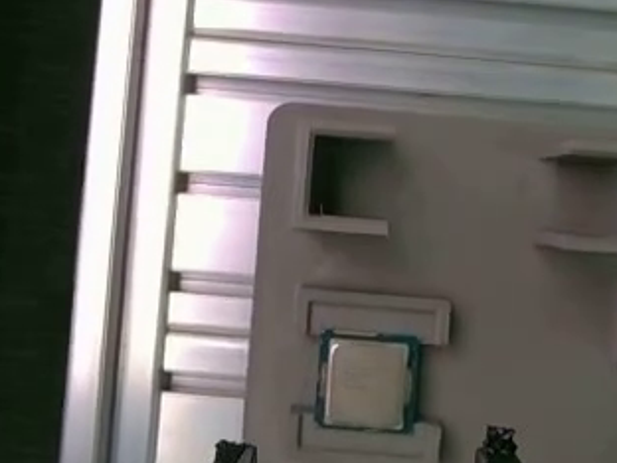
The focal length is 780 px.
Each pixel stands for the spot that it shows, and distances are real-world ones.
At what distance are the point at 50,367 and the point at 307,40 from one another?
0.98m

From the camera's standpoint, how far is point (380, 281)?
0.31 meters

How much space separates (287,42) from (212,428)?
158 mm

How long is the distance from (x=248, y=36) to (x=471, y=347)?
15.2cm

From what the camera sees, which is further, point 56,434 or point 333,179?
point 56,434

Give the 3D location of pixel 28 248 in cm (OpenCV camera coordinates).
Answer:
(-41.4, 2.4, 116.9)

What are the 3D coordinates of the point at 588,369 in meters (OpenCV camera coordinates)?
(0.110, 0.054, 0.310)

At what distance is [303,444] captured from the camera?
0.30 meters

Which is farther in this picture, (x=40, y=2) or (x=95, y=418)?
(x=40, y=2)

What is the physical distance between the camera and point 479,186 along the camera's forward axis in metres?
0.31

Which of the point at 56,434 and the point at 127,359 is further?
the point at 56,434

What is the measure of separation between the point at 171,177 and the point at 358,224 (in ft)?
0.29

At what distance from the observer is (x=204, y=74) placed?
31.4 cm

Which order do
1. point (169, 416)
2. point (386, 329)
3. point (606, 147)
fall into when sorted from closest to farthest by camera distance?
point (606, 147) < point (386, 329) < point (169, 416)

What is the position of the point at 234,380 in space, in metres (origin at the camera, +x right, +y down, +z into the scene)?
(-0.030, 0.059, 0.320)

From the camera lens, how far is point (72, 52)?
1.15 metres

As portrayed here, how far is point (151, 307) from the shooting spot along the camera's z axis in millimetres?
318

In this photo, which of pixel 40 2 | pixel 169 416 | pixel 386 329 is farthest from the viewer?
pixel 40 2

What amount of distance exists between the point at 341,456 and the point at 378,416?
0.86 inches

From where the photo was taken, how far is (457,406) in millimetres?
311

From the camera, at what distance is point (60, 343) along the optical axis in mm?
1175

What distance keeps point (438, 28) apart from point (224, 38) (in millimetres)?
87

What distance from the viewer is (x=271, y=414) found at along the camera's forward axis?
0.31 meters
